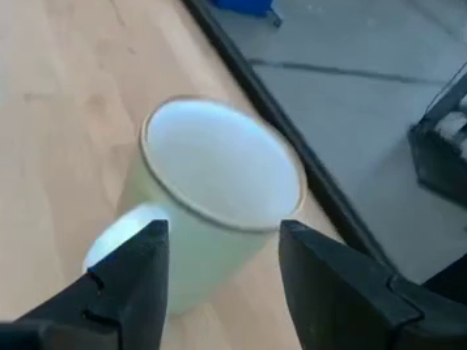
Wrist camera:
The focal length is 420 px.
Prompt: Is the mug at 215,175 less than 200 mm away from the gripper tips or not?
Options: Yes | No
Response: Yes

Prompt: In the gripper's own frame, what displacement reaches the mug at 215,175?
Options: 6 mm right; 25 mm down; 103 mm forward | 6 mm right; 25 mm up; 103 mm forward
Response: 6 mm right; 25 mm down; 103 mm forward

